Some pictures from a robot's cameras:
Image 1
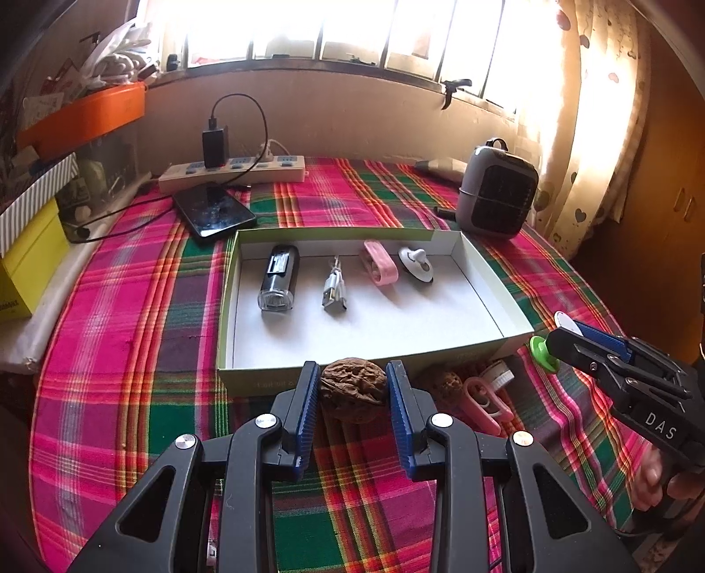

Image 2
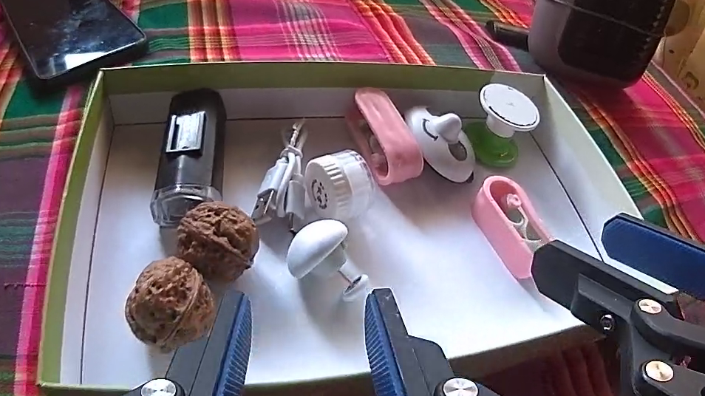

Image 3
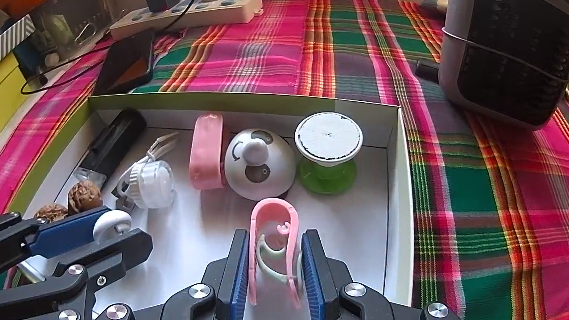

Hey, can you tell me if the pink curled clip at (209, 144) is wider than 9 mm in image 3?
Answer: yes
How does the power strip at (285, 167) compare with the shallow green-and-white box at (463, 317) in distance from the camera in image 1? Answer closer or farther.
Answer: farther
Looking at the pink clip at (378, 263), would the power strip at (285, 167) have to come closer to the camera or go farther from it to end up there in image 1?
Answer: closer
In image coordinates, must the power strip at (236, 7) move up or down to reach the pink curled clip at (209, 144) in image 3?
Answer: down
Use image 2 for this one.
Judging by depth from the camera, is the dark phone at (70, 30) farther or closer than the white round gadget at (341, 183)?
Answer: farther
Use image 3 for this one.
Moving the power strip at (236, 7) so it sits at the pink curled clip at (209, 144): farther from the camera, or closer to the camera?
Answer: closer
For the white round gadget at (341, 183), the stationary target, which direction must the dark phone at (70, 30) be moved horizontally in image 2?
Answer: right
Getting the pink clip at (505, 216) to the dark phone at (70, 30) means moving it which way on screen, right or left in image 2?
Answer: left
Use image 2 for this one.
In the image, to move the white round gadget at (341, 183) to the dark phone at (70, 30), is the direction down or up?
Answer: up
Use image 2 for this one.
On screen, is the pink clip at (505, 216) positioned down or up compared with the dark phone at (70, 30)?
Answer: down
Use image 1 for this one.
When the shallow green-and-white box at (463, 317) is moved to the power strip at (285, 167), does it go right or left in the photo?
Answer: left
